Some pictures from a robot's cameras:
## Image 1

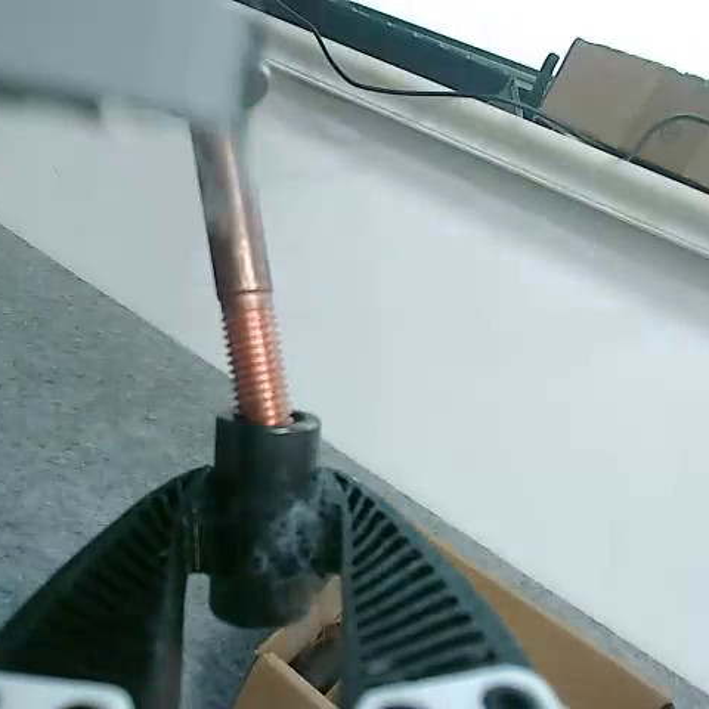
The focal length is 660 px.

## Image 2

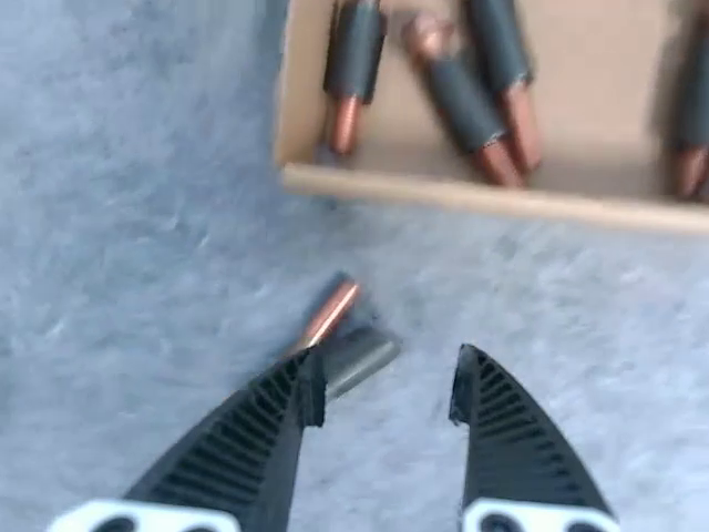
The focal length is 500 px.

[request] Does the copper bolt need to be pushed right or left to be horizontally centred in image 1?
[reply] right
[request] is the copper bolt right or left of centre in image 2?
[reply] right
